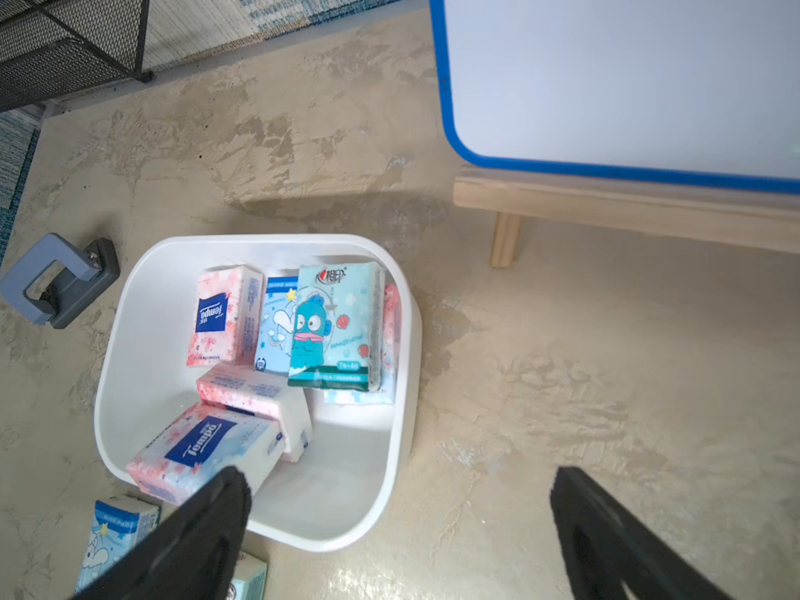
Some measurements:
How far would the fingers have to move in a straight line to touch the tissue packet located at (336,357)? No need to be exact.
0.11 metres
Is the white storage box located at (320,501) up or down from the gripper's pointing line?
down
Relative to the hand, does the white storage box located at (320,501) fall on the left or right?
left
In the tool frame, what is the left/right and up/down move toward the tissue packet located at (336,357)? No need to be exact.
left: 0.04 metres; down: 0.03 metres
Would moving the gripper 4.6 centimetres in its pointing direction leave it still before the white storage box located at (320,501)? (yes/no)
yes
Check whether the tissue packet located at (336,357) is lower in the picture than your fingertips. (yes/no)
no
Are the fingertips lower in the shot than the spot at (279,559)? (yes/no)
no
